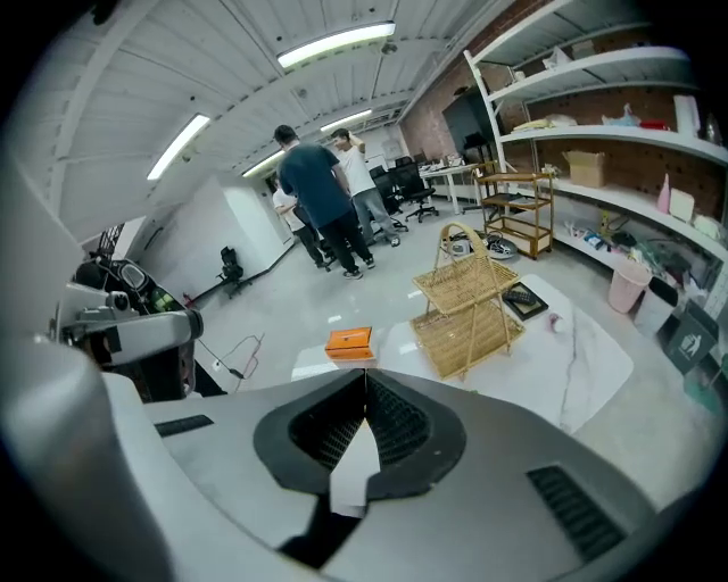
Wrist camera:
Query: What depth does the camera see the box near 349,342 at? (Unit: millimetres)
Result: Around 508 mm
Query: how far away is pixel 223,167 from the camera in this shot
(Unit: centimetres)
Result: Around 292.8 cm
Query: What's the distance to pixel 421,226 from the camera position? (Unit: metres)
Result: Around 2.647 m
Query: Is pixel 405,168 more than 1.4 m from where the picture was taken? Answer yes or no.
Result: Yes
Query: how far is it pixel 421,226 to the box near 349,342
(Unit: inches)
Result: Around 102.1 in
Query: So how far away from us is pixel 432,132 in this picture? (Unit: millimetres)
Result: Around 2930 mm
